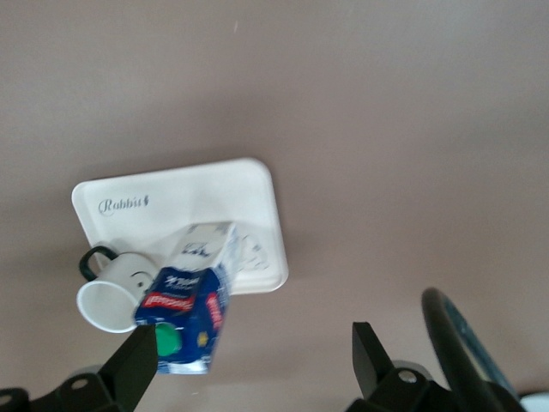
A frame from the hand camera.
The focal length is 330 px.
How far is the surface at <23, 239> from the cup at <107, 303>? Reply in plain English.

It's about 20.0 centimetres.

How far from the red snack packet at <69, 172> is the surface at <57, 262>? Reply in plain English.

This image doesn't seem to have a red snack packet in it.

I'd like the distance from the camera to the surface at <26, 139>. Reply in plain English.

About 48.3 centimetres from the camera.

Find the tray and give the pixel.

<215, 197>

